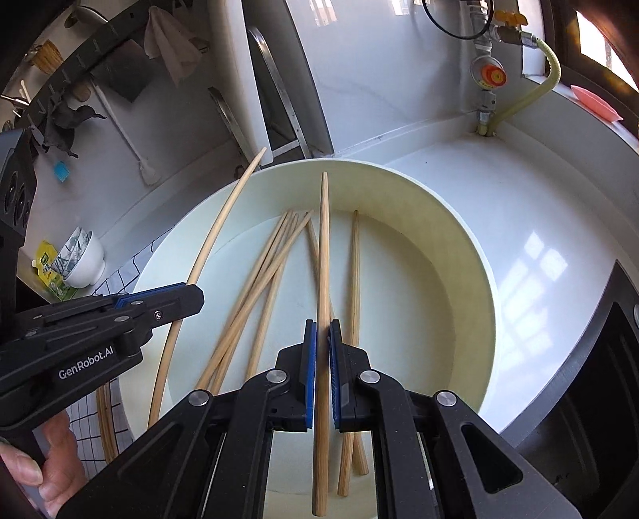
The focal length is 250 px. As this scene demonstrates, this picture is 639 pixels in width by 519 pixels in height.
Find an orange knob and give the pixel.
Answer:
(492, 76)

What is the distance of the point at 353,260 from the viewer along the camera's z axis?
0.20m

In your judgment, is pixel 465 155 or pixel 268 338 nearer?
pixel 268 338

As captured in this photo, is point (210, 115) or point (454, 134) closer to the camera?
point (454, 134)

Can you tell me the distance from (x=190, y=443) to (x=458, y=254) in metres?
0.17

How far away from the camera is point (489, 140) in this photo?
0.981 ft

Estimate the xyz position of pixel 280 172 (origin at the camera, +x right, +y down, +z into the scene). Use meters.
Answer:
(-0.039, -0.098, 0.224)

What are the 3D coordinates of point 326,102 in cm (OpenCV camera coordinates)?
(0.6, -19.2, 22.8)

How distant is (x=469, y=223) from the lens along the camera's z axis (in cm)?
22.7

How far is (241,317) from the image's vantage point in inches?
7.68

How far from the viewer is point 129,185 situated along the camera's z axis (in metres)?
0.38

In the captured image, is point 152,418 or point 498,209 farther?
point 498,209

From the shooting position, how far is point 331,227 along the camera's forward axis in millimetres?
234

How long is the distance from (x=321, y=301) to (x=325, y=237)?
45 mm

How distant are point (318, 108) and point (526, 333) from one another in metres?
0.31

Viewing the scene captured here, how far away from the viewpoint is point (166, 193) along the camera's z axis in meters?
0.43

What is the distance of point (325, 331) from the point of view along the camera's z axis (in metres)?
0.12

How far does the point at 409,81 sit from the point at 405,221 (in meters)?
0.22
